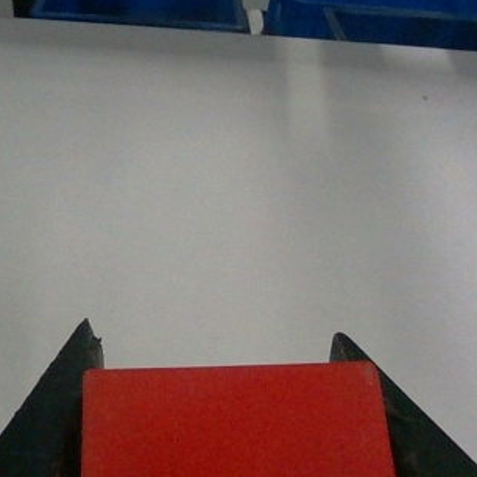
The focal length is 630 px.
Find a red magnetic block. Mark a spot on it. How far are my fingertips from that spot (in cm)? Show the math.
Where the fingertips would meet: at (213, 351), depth ≈ 10.1 cm
Red magnetic block: at (219, 466), depth ≈ 6.8 cm
Forward = object depth - fingertip depth = 6.8 - 10.1 = -3.3 cm
Right of the fingertips ≈ -0.2 cm
Down from the fingertips ≈ 0.5 cm
Total distance = √(forward² + right² + down²) = √((-3.3)² + (-0.2)² + 0.5²) = 3.3 cm
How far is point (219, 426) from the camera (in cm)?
7.0
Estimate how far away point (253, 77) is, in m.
0.426
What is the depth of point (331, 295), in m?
0.312
